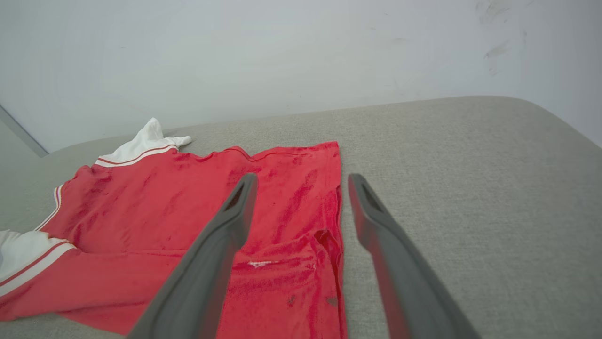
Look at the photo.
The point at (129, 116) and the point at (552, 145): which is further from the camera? The point at (129, 116), it's more distant.
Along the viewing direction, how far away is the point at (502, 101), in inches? The depth is 14.7 inches.
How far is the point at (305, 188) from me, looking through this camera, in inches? Somewhere near 10.5 inches.
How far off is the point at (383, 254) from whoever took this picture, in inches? About 2.8 inches from the camera.
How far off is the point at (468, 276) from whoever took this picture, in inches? The point at (468, 276) sits about 6.9 inches away.
